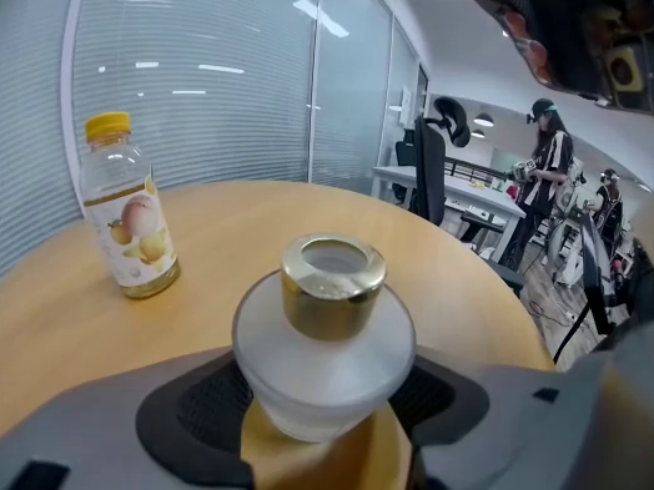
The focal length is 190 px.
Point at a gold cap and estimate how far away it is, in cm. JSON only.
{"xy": [316, 291], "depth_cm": 4.5}
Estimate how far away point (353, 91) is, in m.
1.11
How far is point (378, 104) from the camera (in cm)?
142.9
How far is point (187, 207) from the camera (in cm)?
37.4
